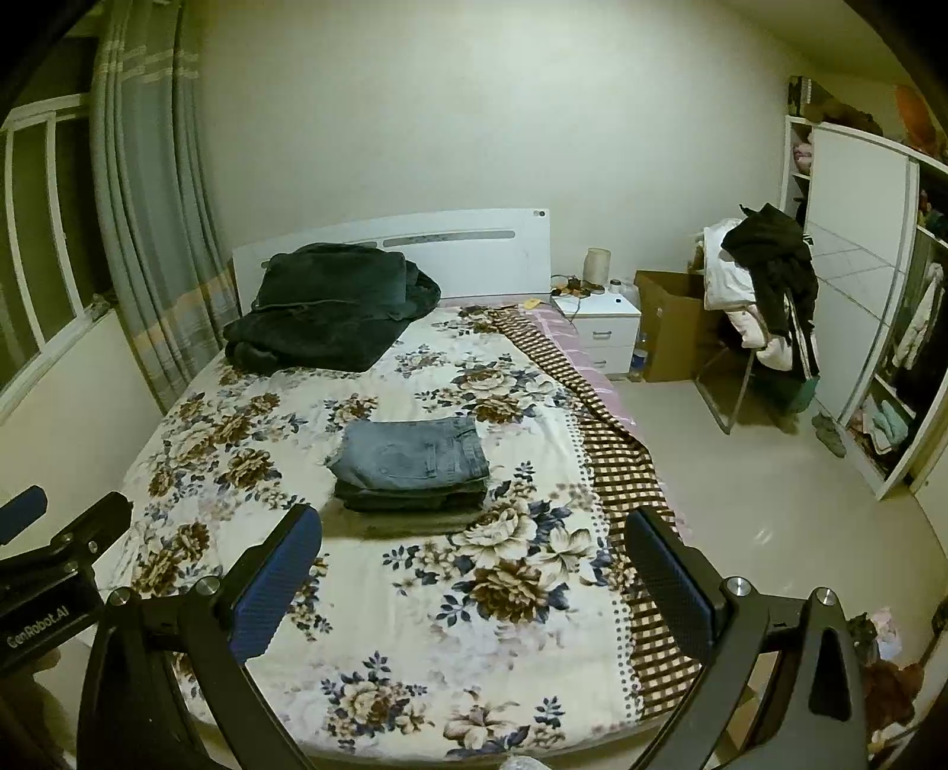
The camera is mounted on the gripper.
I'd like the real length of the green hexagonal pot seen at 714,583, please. Not in frame
